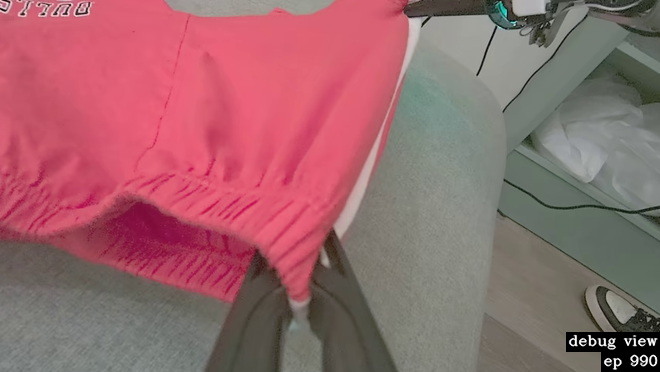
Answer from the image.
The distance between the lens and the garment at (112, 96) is 212mm.
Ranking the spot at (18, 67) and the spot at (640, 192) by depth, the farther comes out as the spot at (640, 192).
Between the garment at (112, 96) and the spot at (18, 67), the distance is 58mm.
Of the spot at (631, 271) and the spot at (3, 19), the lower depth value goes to the spot at (3, 19).
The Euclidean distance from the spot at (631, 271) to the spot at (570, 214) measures 212mm.
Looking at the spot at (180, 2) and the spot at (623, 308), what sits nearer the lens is the spot at (180, 2).
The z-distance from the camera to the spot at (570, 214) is 913mm.
